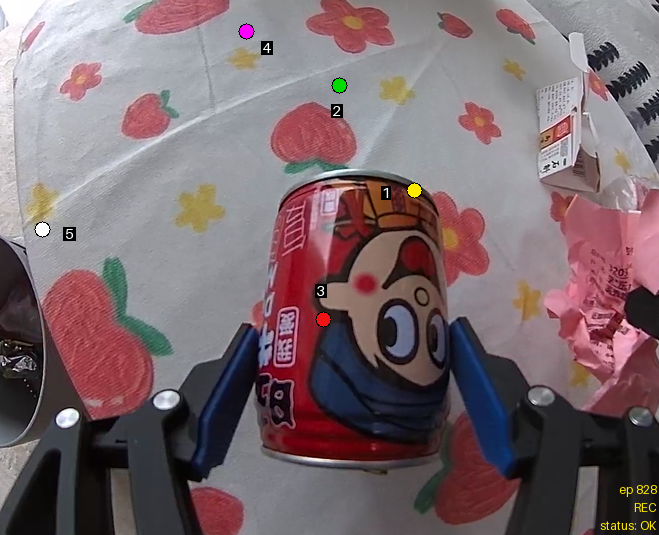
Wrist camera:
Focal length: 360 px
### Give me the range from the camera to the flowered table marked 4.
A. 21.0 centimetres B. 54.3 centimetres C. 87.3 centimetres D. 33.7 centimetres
A

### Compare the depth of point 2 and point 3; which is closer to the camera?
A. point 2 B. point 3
B

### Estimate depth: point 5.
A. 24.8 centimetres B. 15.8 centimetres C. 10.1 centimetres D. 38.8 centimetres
B

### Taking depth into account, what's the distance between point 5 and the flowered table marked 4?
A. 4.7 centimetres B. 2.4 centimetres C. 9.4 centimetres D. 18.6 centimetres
D

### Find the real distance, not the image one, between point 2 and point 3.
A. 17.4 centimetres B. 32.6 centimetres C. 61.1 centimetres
A

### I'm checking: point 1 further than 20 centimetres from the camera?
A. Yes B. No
B

